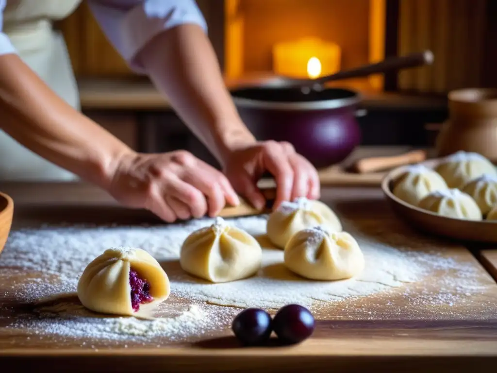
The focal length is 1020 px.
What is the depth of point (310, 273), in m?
1.01
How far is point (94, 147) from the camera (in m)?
1.11
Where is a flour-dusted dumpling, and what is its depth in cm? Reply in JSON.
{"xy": [123, 282], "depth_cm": 95.2}
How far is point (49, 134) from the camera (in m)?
1.09
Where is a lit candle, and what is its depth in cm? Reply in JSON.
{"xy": [306, 58], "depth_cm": 204.9}
